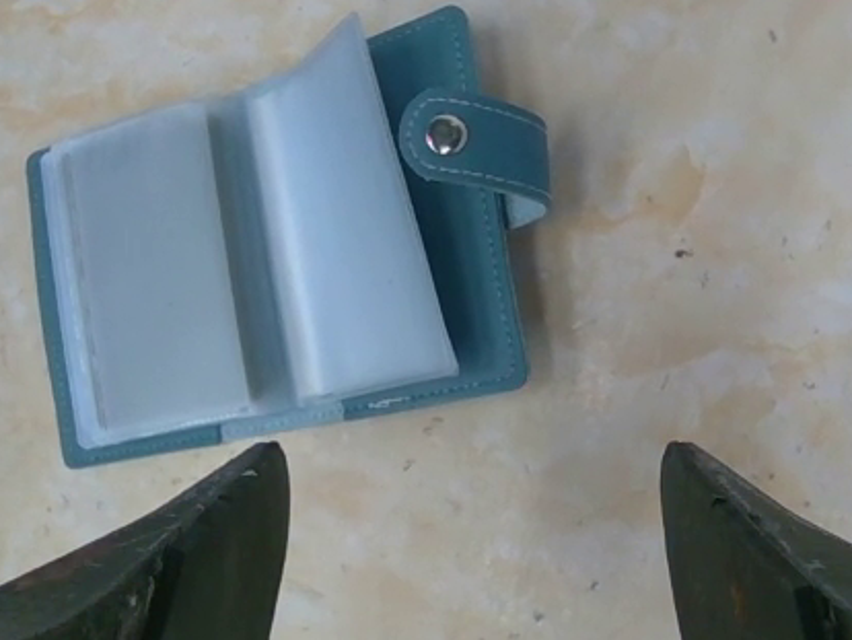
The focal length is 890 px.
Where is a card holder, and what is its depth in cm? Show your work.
Location: (276, 291)
Edge pixels: (267, 80), (326, 420)
Apparent size = √((326 − 267)² + (420 − 80)²) = 345 px
Actual size ≈ 10.1 cm
Distance from the camera = focal length × actual size ÷ apparent size = 890 × 10.1 ÷ 345 = 26.1 cm
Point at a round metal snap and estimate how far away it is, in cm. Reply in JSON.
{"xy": [445, 134], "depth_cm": 20.9}
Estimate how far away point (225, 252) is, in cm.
25.2
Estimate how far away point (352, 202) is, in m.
0.233
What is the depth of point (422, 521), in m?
0.252
